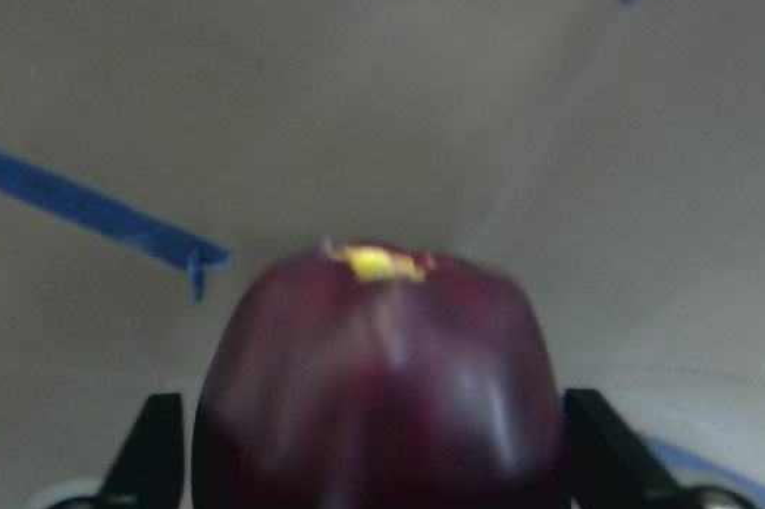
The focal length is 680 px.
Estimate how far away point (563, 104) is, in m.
0.155
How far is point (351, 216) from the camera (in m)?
0.163
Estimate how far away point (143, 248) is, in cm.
16.4
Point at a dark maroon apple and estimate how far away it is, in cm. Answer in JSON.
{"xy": [379, 383], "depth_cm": 14.5}
